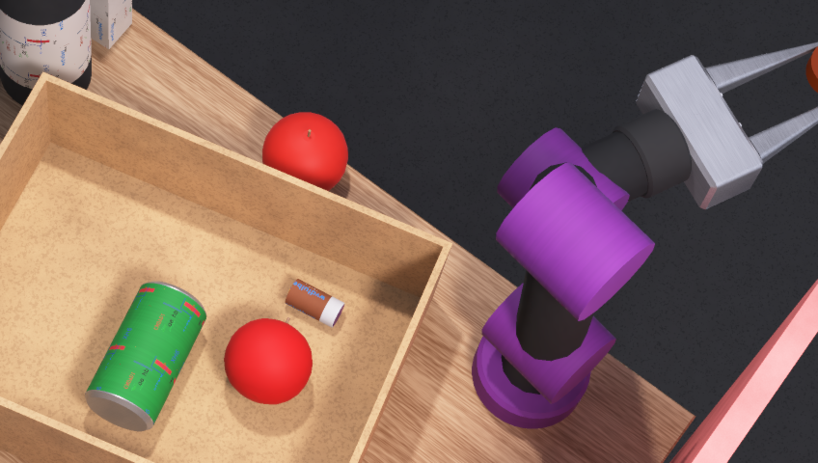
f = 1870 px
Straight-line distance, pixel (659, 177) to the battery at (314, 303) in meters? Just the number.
0.3
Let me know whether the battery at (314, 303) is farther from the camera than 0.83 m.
Yes.
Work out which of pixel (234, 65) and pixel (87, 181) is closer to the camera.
pixel (87, 181)
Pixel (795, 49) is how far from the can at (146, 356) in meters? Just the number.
0.7
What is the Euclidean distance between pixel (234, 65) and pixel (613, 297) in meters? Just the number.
0.7
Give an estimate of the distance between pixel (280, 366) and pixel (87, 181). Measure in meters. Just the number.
0.3
